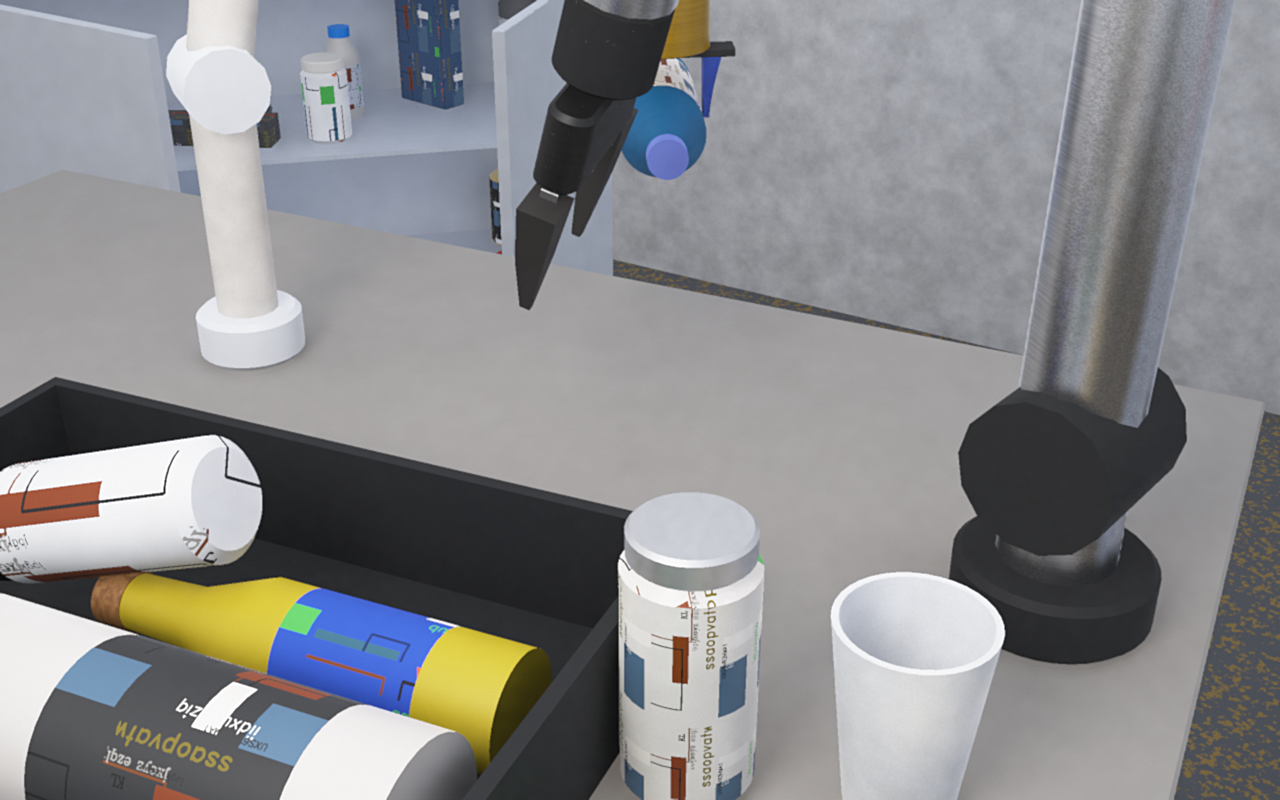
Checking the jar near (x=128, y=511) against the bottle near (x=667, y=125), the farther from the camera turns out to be the bottle.
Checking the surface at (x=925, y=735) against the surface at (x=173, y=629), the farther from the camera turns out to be the surface at (x=173, y=629).
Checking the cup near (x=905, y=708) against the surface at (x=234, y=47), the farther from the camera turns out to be the surface at (x=234, y=47).
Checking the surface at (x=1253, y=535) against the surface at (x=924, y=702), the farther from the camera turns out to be the surface at (x=1253, y=535).
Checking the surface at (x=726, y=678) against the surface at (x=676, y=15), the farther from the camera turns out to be the surface at (x=676, y=15).
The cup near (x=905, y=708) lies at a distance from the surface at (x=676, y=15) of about 62.0cm.
